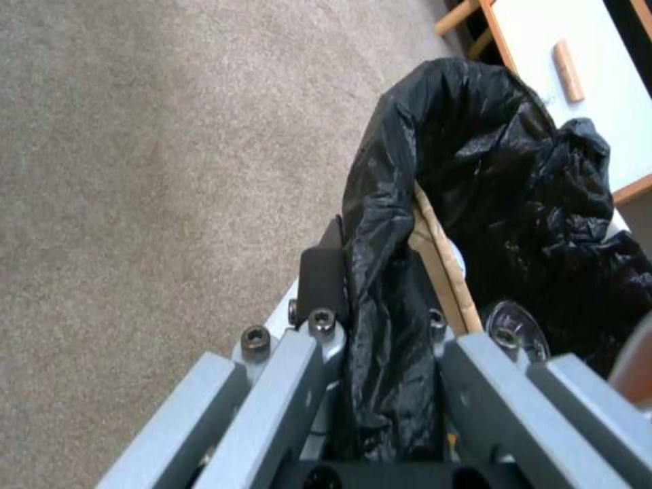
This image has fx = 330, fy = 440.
(1) Checking: how far is the spot at (419,332) from the spot at (244,187) in cm? No need to be exact. Use a full sentence.
Solution: distance from the spot at (419,332) to the spot at (244,187) is roughly 39 cm
(2) please estimate depth for the spot at (244,187)
Give it in cm. No need to be exact. Use a full sentence.
Solution: In camera coordinates, the spot at (244,187) has a depth of 44 cm.
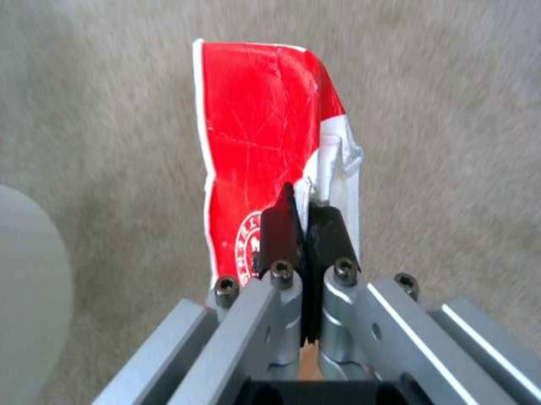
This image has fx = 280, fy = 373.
(3) Checking: how far is the spot at (178,189) from the spot at (196,184) in cm? No need to be exact. Use a full sentence.
Solution: distance from the spot at (178,189) to the spot at (196,184) is roughly 3 cm
(4) please estimate depth for the spot at (83,357)
Give it in cm. No need to be exact. Use a full sentence.
Solution: In camera coordinates, the spot at (83,357) has a depth of 39 cm.
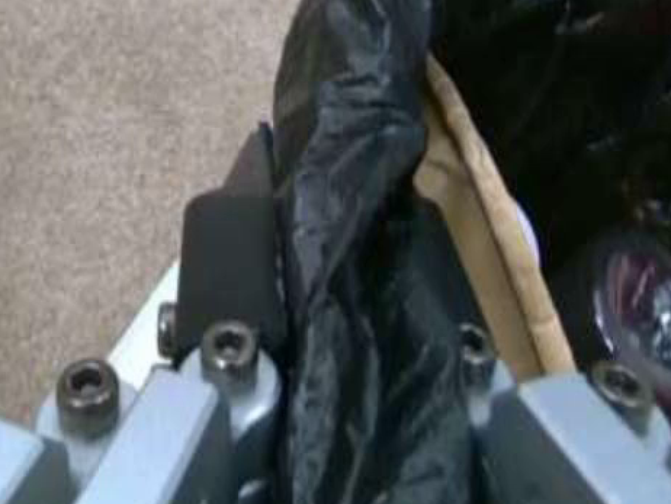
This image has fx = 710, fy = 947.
(5) Checking: how far is the spot at (257,68) from the spot at (342,73) in cm? No need to be exact. Use a full sentence.
Solution: distance from the spot at (257,68) to the spot at (342,73) is roughly 51 cm
(6) please estimate depth for the spot at (3,44)
Give it in cm. No need to be exact. Use a full sentence.
Solution: In camera coordinates, the spot at (3,44) has a depth of 46 cm.
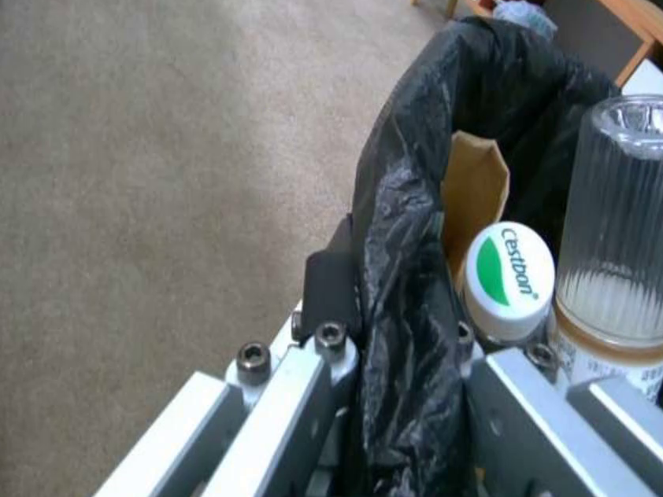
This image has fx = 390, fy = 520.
(7) Checking: how far is the spot at (20,57) from the spot at (146,216) in cm? No need to be exact. Use a full sentence.
Solution: distance from the spot at (20,57) to the spot at (146,216) is roughly 31 cm
(8) please estimate depth for the spot at (412,373)
Give it in cm. No need to be exact. Use a full sentence.
Solution: In camera coordinates, the spot at (412,373) has a depth of 9 cm.
